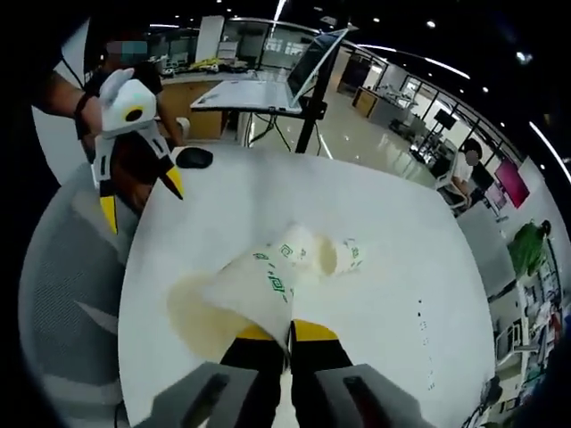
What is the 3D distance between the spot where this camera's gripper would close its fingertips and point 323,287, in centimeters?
20.2

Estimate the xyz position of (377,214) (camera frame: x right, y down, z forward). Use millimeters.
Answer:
(253, -41, 474)

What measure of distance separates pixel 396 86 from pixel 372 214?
5.36 metres

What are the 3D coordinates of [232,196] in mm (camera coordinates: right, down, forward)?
(-115, -70, 383)

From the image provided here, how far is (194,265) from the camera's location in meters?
0.28

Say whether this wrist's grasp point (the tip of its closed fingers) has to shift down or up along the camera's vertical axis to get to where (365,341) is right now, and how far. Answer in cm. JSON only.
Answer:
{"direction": "down", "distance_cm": 14.7}

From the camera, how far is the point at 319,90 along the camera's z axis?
1.443 feet

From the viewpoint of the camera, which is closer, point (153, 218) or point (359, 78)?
point (153, 218)

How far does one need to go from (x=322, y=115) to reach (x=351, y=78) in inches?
213.15

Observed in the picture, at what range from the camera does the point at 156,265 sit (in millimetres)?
260

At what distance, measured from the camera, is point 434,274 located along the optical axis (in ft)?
1.33

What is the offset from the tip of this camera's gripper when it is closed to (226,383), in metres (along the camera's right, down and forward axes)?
(-0.032, -0.003, -0.083)

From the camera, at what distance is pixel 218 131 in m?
1.60

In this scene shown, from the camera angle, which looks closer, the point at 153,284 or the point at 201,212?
the point at 153,284

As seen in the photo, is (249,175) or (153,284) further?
(249,175)

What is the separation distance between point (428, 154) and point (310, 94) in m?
4.33

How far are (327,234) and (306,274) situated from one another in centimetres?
10.8

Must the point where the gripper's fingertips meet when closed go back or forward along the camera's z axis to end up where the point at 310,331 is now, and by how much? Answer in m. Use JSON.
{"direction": "back", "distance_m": 0.036}

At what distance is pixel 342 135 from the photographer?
2498 millimetres

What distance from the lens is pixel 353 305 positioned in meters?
0.31

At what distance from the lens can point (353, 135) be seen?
8.642 ft

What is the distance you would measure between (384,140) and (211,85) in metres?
3.29

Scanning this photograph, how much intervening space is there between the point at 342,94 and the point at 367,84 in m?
1.12

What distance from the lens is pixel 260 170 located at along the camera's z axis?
0.45m

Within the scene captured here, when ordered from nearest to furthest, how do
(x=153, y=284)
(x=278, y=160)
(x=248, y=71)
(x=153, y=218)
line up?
(x=153, y=284) → (x=153, y=218) → (x=278, y=160) → (x=248, y=71)

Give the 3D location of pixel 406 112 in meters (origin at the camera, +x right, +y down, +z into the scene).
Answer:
(2.881, -2.801, 3.150)

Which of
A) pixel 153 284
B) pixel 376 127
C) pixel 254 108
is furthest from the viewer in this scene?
pixel 376 127
